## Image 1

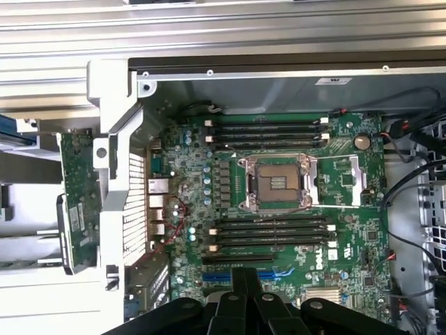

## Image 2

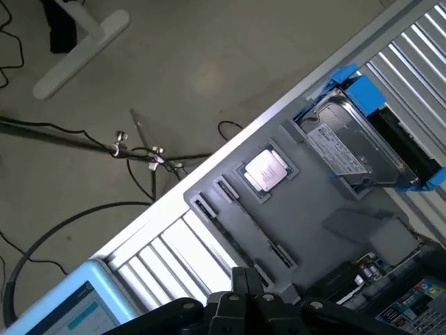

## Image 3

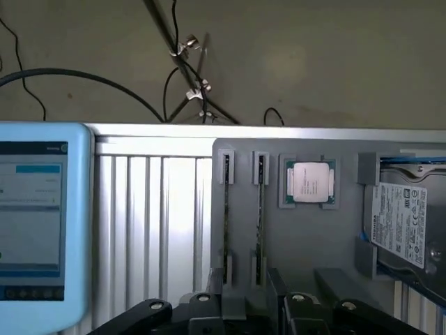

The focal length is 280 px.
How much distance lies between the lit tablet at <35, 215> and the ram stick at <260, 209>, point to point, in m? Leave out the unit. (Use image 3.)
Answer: 0.238
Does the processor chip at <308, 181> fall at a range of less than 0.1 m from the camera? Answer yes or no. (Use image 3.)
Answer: No
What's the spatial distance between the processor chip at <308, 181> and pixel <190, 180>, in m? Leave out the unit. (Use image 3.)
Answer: 0.131
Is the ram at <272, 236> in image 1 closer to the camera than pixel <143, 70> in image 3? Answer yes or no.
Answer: Yes
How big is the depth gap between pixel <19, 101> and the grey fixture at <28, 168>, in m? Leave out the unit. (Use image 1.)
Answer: 0.104
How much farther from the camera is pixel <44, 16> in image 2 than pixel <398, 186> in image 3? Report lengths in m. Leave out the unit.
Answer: 1.076
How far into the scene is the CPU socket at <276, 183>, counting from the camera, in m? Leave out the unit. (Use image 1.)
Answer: 0.359
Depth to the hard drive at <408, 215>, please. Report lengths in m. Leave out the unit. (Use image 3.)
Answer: 0.224
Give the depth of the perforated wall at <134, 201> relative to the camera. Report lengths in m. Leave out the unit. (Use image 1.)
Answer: 0.283
